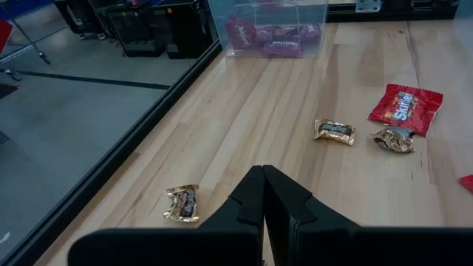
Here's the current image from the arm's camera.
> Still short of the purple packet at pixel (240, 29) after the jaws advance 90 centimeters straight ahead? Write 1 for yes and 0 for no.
0
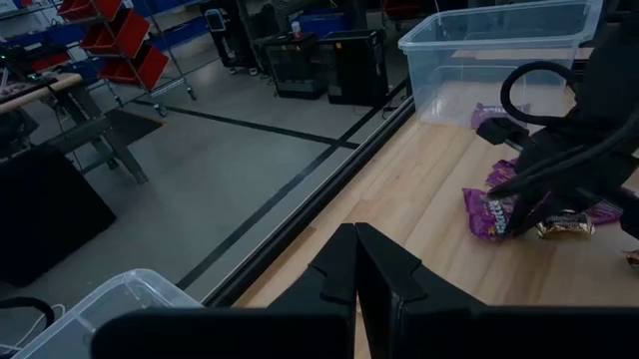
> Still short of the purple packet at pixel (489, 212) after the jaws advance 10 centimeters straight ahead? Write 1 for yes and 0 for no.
1
